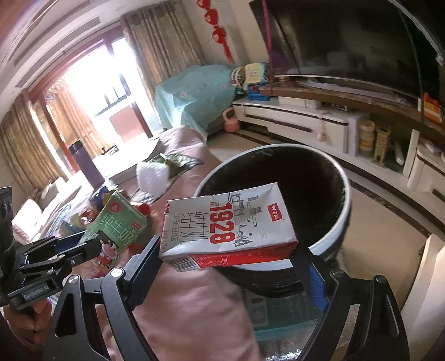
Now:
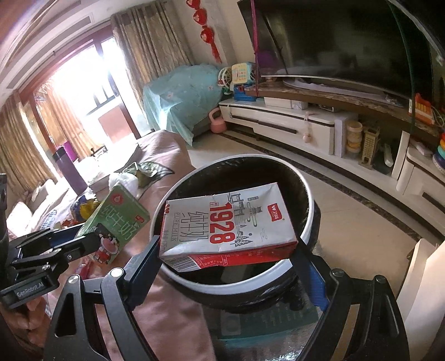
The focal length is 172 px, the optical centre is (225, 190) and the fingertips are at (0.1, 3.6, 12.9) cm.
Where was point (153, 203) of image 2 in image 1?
[186, 191]
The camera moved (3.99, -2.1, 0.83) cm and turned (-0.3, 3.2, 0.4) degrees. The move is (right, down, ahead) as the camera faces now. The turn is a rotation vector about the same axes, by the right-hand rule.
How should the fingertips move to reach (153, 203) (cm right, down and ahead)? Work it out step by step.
Same point in image 1: (186, 191)
Lens distortion: too large to triangulate
Estimated depth ≈ 26.6 cm
Right of the camera ≈ -11.9 cm
Down from the camera ≈ 2.1 cm
From the fingertips = (right, down, depth) - fingertips = (-11.9, 2.1, 26.6) - (0.1, 3.6, 12.9) = (-12.0, -1.5, 13.7) cm
Between the fingers? no
